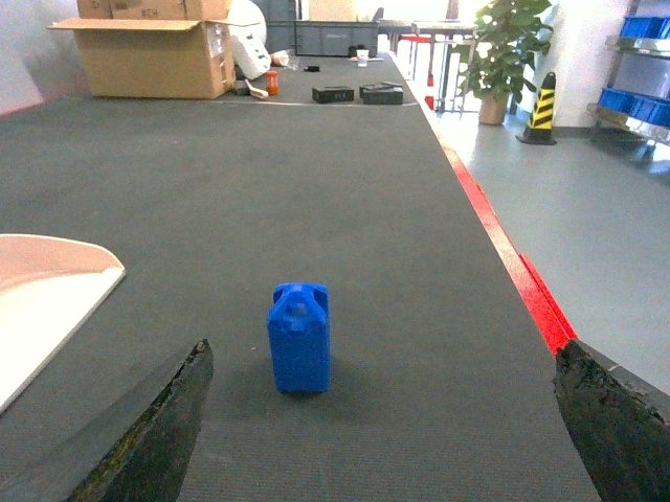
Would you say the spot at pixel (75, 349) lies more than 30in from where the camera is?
No.
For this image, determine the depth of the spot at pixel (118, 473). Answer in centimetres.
6.4cm.
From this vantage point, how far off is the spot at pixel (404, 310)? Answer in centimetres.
45.7cm.
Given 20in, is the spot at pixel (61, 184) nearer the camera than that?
No.
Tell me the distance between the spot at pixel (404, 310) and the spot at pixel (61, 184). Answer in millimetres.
691mm.
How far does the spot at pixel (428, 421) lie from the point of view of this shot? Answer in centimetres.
33.0cm.
